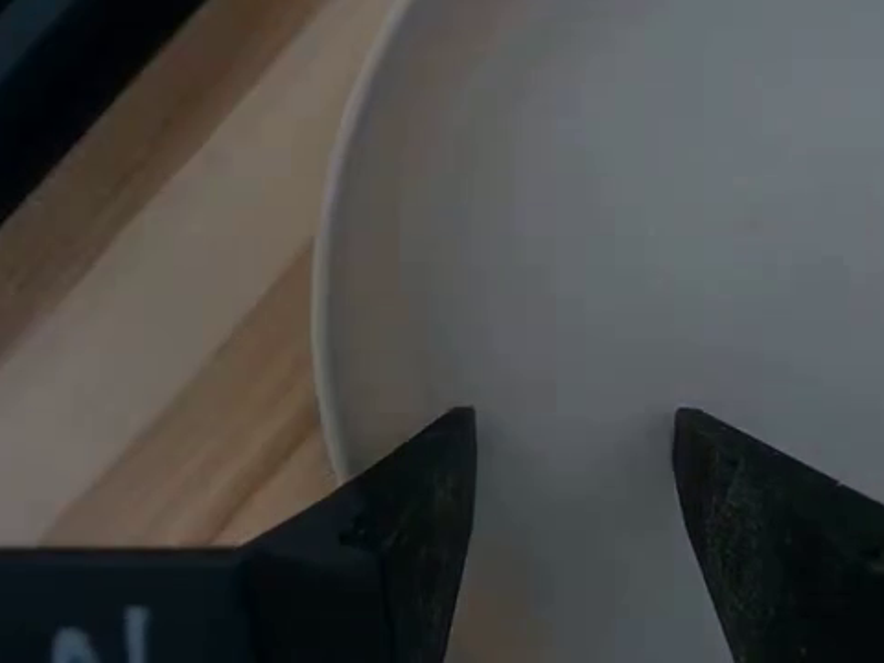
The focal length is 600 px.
Gripper needs to face the grey plate @ (768, 203). What's the shift across and up/down?
right: 3.1cm, up: 4.2cm

From the tips of the fingers, how far forward along the approach axis is the grey plate @ (768, 203)?
roughly 0.9cm

